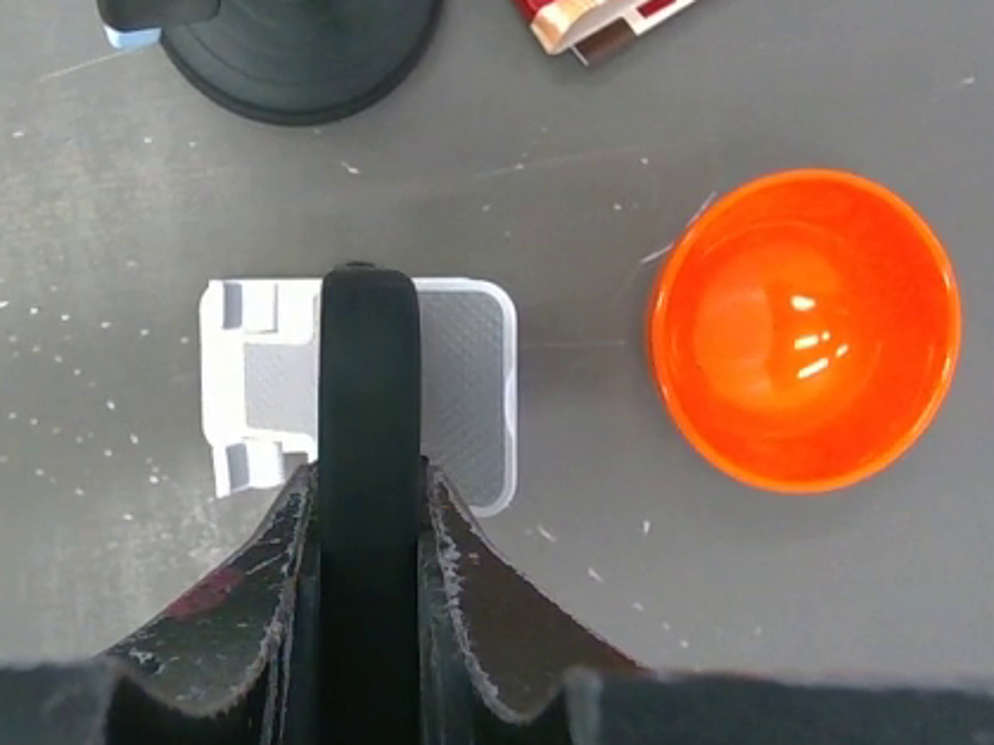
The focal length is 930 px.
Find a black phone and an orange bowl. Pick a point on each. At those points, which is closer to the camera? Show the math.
Black phone: at (371, 385), depth ≈ 11.9 cm
Orange bowl: at (805, 330), depth ≈ 34.8 cm
Compare the depths: 11.9 < 34.8
Answer: black phone
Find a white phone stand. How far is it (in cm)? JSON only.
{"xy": [461, 385], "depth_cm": 25.5}
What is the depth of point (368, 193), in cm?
36.0
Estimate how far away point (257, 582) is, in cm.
9.8
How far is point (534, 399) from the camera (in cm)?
37.3
